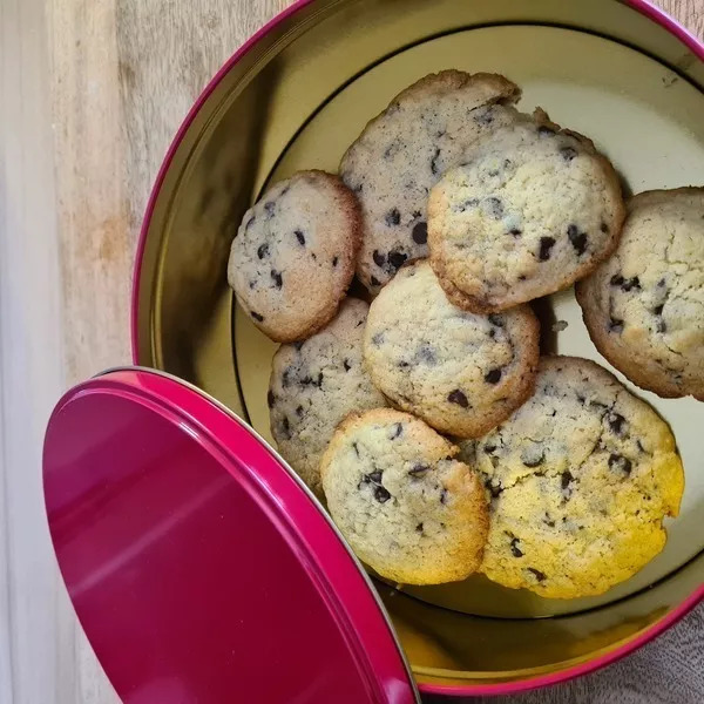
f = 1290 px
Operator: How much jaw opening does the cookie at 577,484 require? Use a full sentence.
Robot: A grasp on the cookie at 577,484 requires a jaw opening of about 68 mm.
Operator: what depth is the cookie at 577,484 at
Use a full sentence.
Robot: Judging by eye, the cookie at 577,484 is 395 mm from the camera.
